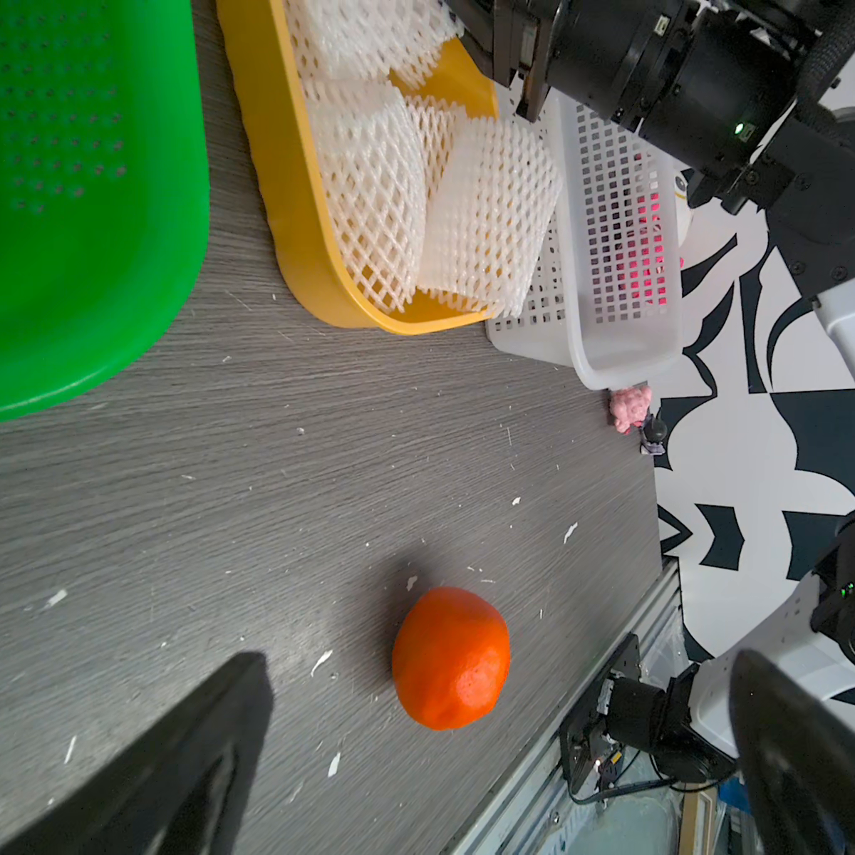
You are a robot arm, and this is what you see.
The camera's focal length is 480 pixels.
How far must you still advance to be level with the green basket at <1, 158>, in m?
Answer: 0.126 m
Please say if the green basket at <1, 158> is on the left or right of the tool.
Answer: left
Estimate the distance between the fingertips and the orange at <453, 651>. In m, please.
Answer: 0.204 m
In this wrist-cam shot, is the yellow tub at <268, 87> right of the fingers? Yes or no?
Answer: no
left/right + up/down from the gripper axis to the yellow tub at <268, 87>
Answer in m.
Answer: left 0.099 m, then up 0.113 m
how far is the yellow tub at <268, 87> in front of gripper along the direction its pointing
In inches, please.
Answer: 7.6 in
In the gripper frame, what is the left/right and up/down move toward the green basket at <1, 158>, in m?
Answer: left 0.172 m, then up 0.087 m
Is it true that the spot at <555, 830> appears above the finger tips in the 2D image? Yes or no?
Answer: no
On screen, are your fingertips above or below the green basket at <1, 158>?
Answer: below
